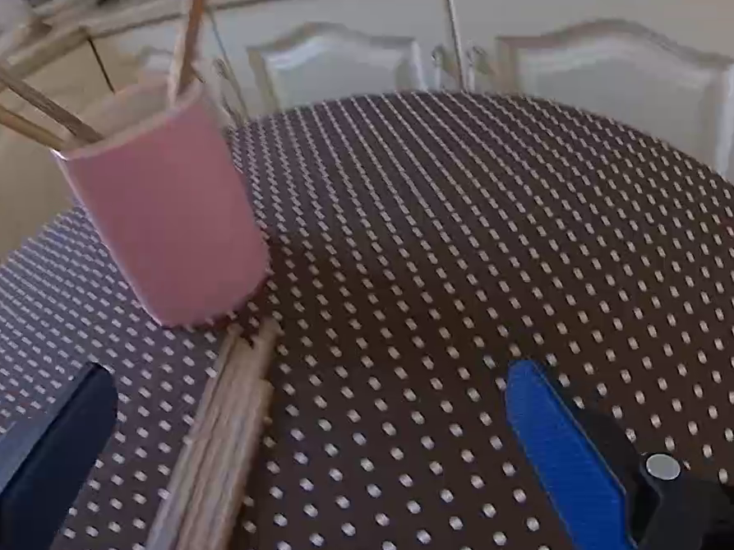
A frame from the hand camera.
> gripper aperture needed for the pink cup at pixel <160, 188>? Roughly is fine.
Roughly 0.07 metres.
